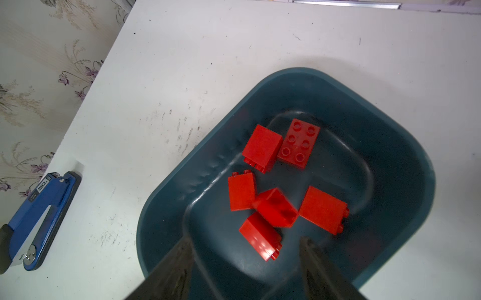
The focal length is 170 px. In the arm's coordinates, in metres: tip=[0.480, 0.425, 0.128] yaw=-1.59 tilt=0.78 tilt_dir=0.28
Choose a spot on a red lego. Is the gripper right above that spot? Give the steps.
Red lego: pixel (259, 233)
Where the gripper would land: (265, 223)
Gap right in the image ≈ -0.005 m
Gap up in the image ≈ -0.008 m
Image right, in the arm's axes = (cos(yaw), sin(yaw)) = (cos(-1.59), sin(-1.59)) = (-0.019, -1.000)
Image up, in the arm's axes = (-sin(yaw), cos(yaw)) = (1.000, -0.019)
Move = gap right × image right + gap up × image up = -0.005 × (-0.019, -1.000) + (-0.008) × (1.000, -0.019) = (-0.008, 0.005) m
New position = tip + move = (0.480, 0.425) + (-0.008, 0.005) = (0.472, 0.430) m
Distance to move = √((-0.008)² + 0.005²) = 0.009 m
Lined up (within 0.02 m)? 0.009 < 0.02, so yes
